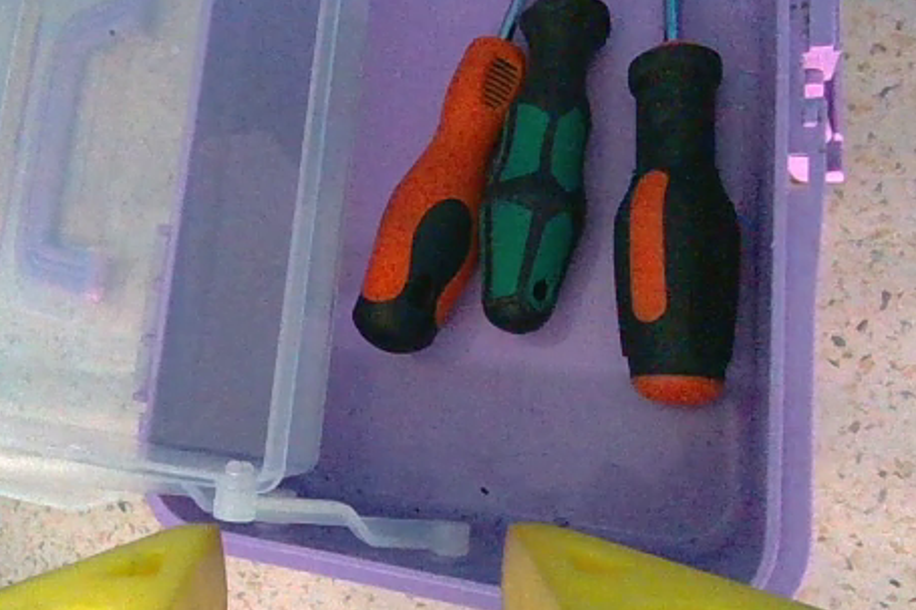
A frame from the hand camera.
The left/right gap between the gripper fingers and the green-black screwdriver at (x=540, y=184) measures 5.0 centimeters to the right.
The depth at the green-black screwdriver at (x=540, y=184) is 21.8 centimeters.
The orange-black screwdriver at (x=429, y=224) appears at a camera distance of 23.0 centimeters.
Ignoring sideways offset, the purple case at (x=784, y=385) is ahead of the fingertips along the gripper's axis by 5.4 centimeters.
